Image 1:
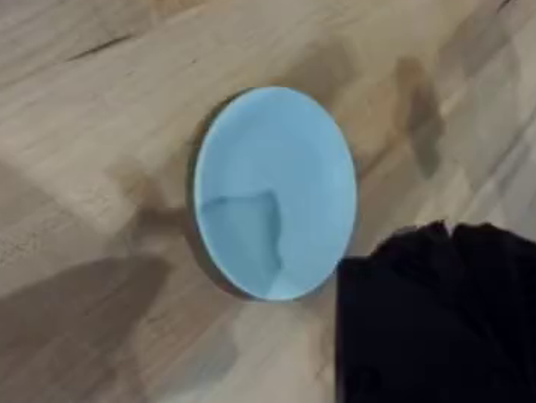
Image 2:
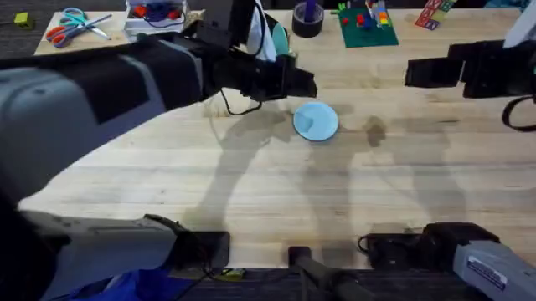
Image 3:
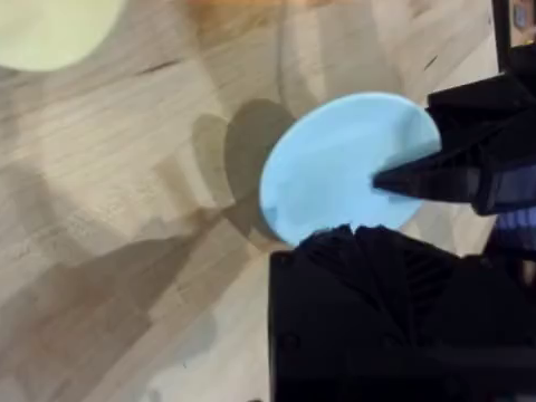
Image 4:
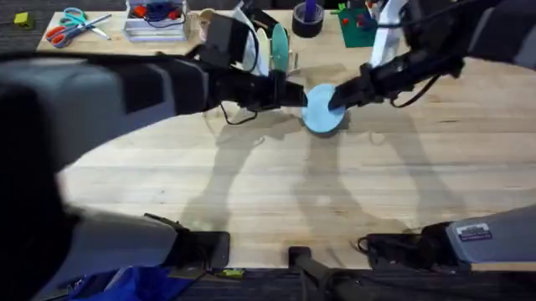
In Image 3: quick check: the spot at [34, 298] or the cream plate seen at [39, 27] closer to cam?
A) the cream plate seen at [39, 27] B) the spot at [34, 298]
A
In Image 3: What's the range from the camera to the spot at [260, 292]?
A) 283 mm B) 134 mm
A
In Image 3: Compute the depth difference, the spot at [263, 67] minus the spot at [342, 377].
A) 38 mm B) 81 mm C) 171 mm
C
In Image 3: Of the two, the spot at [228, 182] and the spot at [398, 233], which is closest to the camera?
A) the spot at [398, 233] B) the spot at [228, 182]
A
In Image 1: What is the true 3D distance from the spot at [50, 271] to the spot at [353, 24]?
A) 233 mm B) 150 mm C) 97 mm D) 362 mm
A
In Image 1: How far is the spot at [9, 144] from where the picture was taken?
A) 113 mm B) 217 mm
B
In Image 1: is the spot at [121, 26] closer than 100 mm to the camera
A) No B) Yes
A
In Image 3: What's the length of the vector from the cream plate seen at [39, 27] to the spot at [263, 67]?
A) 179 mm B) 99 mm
A
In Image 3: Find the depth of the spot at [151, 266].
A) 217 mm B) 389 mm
A
